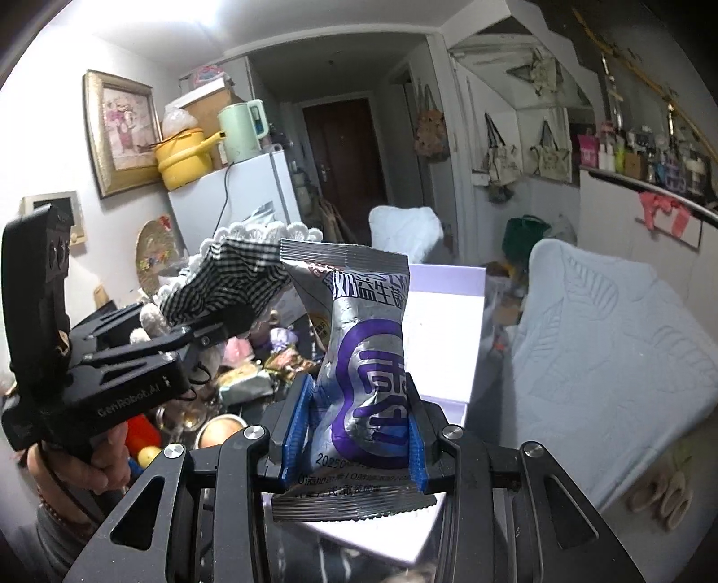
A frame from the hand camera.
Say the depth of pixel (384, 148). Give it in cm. about 336cm
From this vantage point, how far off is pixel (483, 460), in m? about 0.06m
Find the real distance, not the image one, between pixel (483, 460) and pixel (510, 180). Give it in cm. about 214cm
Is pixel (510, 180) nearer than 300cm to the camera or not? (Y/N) Y
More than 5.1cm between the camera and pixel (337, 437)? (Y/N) Y
